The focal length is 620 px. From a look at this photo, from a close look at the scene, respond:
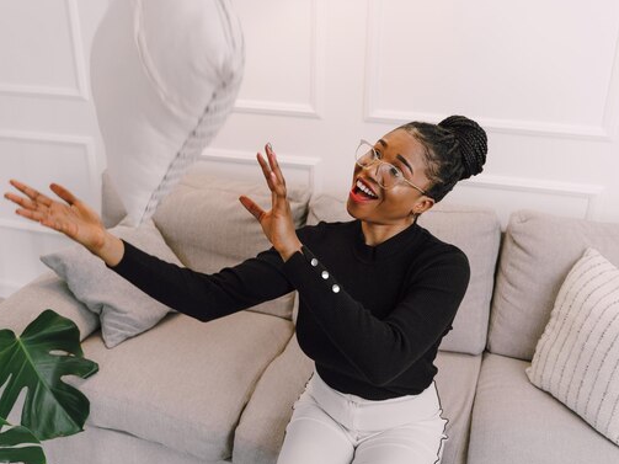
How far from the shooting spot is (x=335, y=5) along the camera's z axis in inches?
82.3

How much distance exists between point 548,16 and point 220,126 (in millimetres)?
1567

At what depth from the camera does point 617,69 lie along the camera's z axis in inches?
73.5

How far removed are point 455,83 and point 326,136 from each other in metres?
0.49

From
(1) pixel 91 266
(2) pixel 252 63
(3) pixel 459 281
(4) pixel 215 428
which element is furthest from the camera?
(2) pixel 252 63

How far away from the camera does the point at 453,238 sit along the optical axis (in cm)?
187

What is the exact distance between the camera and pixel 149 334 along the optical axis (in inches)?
76.5

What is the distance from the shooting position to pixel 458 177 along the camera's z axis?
54.5 inches

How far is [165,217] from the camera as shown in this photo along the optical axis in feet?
7.06

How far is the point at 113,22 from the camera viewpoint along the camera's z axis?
664 mm

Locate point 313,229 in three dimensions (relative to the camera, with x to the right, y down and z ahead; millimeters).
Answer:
(9, -6, 1536)

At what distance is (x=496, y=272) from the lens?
78.0 inches

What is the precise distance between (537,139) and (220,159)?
1167 millimetres

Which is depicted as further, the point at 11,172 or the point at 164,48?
the point at 11,172

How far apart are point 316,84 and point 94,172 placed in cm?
107

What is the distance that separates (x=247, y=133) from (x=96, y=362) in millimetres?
1011

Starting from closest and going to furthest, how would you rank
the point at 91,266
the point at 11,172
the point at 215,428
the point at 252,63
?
the point at 215,428
the point at 91,266
the point at 252,63
the point at 11,172

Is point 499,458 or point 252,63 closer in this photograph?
point 499,458

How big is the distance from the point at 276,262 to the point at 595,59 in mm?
1217

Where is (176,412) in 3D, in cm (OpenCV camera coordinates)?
(-35, 47, 163)

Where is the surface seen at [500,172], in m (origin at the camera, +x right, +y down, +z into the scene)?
(0.65, -0.20, 2.09)

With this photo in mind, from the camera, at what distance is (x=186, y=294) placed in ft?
4.38

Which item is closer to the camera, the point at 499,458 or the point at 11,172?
the point at 499,458
